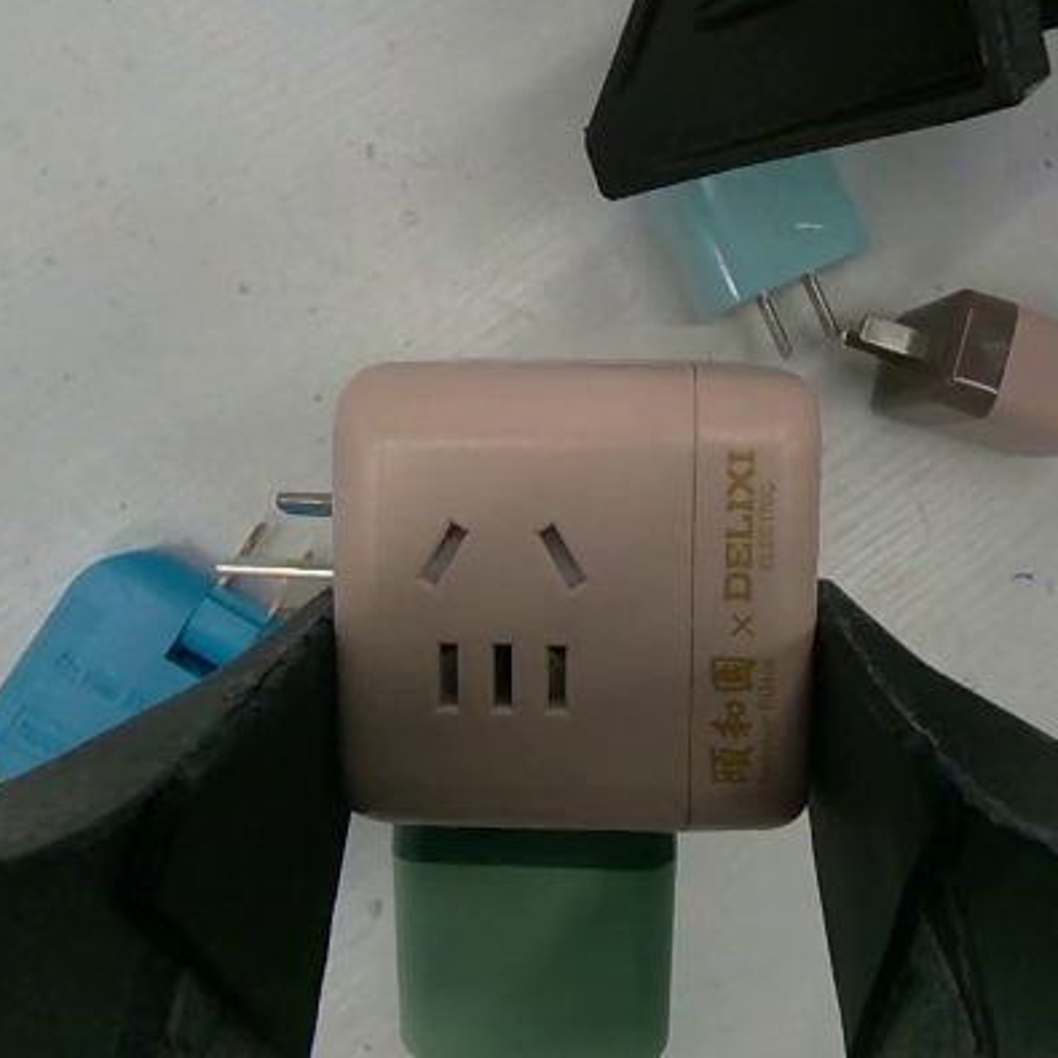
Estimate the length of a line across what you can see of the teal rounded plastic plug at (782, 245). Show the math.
Actual size ≈ 4.2 cm
Edge pixels: (685, 291), (855, 212)
Apparent size = √((855 - 685)² + (291 - 212)²) = 187 px
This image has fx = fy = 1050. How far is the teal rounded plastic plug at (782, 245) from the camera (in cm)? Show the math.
Distance = focal length × actual size / apparent size = 1050 × 4.2 / 187 = 23.6 cm
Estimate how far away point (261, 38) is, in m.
0.248
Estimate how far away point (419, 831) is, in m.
0.139
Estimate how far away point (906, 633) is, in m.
0.260
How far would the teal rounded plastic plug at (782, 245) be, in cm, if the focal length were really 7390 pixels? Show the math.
Distance = focal length × actual size / apparent size = 7390 × 4.2 / 187 = 166.0 cm
